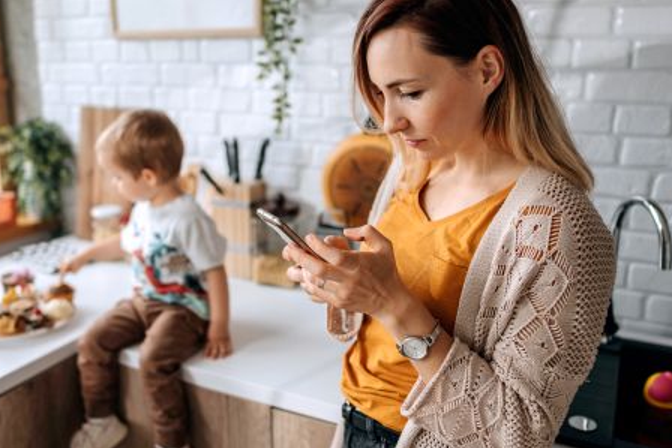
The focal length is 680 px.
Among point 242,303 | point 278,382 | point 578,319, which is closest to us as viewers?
point 578,319

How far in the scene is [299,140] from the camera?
6.49 feet

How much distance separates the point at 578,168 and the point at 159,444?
104 centimetres

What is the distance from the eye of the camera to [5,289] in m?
1.77

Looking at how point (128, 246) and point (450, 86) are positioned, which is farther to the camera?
point (128, 246)

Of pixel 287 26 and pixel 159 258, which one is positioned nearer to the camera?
pixel 159 258

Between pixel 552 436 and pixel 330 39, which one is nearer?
pixel 552 436

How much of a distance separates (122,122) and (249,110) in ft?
1.89

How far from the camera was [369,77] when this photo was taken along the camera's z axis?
3.16 ft

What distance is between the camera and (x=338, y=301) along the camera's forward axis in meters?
0.88

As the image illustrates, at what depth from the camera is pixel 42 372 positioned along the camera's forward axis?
1485 mm

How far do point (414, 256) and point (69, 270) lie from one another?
1.11 m

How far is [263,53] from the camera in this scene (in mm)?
1900

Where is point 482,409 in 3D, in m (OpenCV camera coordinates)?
(0.18, 0.23, 0.86)

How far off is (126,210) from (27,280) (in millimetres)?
472

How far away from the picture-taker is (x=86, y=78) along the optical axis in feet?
7.38

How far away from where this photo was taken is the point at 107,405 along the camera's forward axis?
1.53 m

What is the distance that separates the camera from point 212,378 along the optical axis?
4.72ft

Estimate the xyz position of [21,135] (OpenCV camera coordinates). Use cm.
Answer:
(-107, -30, 225)

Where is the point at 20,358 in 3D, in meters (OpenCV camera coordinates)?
(-0.69, 0.30, 1.45)

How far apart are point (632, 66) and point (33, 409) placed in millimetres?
1536

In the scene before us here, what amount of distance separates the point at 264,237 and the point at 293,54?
0.54 meters

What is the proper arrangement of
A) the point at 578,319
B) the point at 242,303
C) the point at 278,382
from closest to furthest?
the point at 578,319 → the point at 278,382 → the point at 242,303
